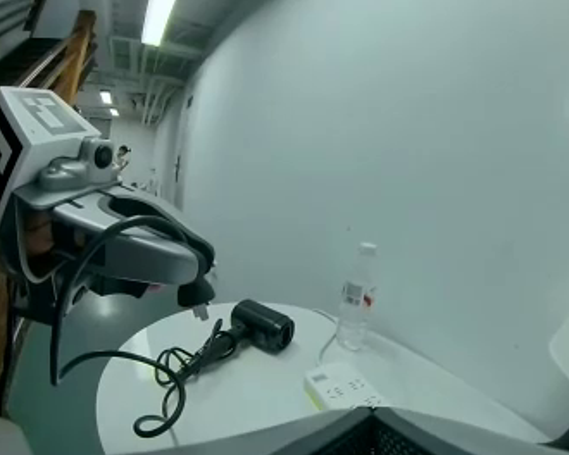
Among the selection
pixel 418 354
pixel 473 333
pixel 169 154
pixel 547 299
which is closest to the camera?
pixel 547 299

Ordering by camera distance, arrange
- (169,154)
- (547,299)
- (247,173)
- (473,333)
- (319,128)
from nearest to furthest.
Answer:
(547,299)
(473,333)
(319,128)
(247,173)
(169,154)

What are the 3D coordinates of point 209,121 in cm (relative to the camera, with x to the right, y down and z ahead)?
(-61.1, -82.9, 214.2)

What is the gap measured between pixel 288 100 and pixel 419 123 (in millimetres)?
652

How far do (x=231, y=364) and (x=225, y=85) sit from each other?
6.401ft

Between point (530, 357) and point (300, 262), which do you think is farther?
point (300, 262)

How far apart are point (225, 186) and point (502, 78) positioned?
4.882 feet

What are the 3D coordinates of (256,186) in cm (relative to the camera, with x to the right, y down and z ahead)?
(-13.0, -18.3, 124.9)

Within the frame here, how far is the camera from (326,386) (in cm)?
35.0

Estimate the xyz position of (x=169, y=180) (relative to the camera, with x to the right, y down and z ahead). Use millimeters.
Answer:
(-1705, -716, 4062)

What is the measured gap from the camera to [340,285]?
717 mm

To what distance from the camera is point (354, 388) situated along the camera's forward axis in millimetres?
343

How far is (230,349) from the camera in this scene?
445 mm

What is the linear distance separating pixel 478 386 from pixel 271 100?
1280mm

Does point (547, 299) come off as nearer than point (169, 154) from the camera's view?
Yes

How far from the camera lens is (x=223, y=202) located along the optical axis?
5.460 ft

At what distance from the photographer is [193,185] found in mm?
2470

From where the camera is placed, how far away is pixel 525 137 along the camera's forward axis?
1.058ft

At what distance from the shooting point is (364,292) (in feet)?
1.506

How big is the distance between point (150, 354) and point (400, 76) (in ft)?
2.588

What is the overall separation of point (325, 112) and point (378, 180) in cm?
34.7

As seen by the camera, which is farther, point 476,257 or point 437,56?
point 437,56

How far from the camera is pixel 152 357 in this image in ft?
1.397
